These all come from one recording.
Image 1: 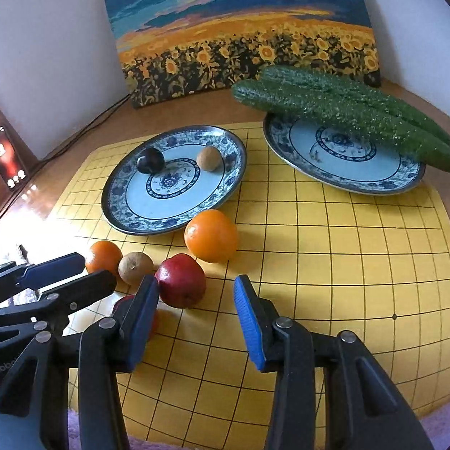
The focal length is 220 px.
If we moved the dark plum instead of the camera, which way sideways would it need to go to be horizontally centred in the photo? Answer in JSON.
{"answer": "right"}

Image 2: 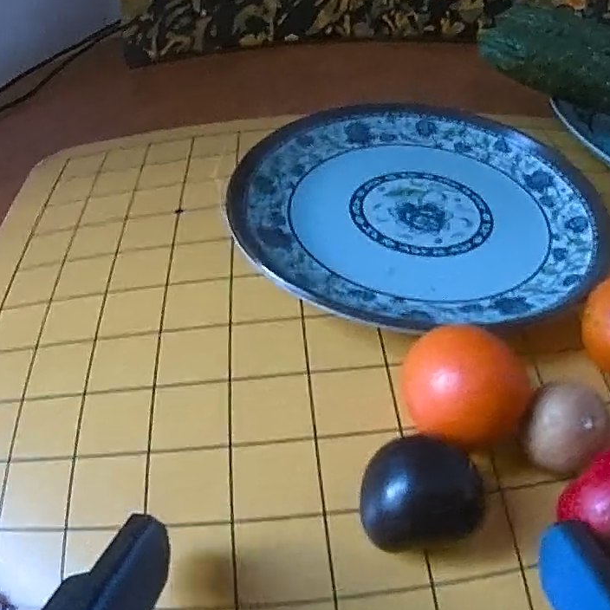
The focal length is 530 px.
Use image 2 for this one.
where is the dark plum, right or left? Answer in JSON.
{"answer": "right"}

